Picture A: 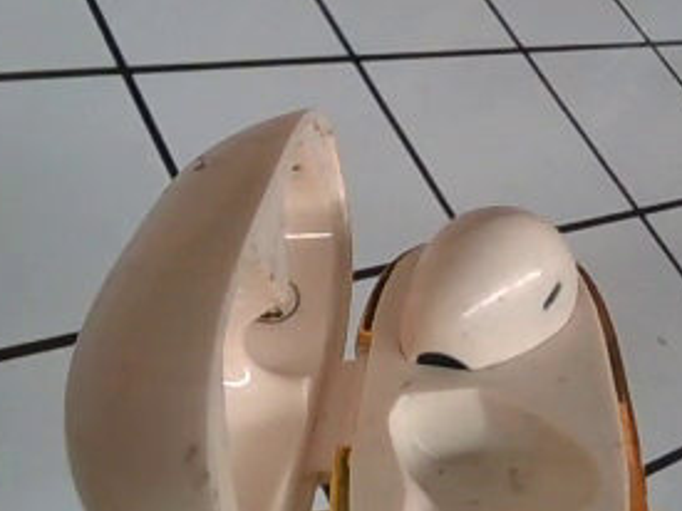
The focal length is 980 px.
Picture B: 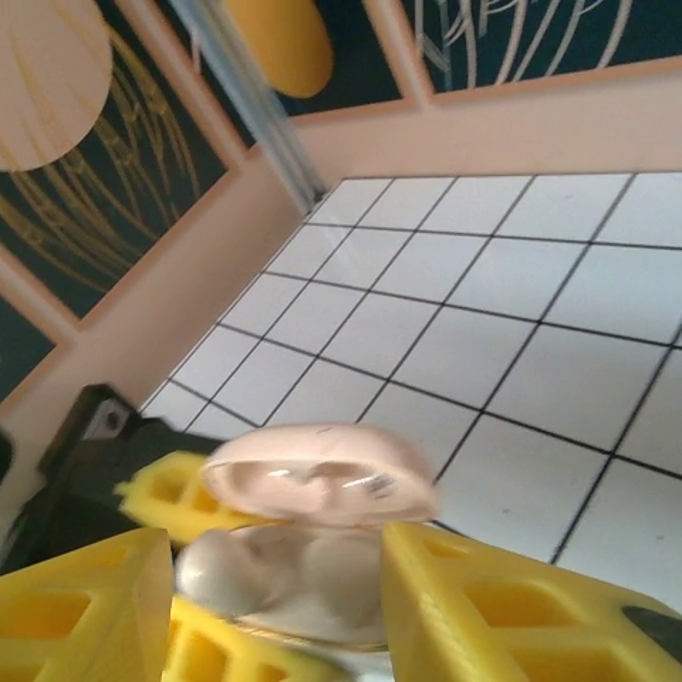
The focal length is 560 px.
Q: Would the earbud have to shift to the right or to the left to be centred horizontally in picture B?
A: right
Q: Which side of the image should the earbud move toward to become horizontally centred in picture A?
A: left
